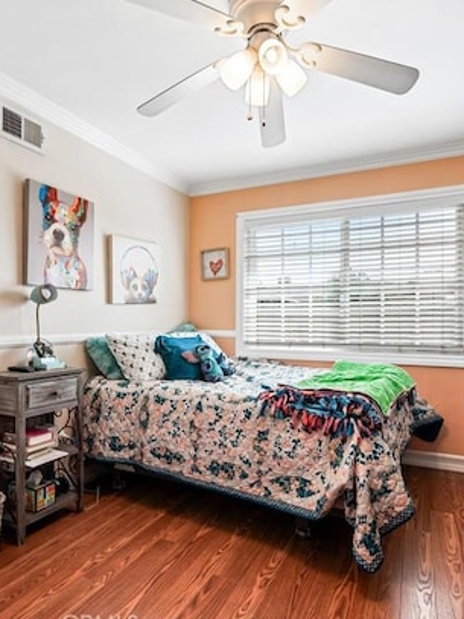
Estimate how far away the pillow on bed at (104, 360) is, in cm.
278.9
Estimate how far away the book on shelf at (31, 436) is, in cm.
214.8
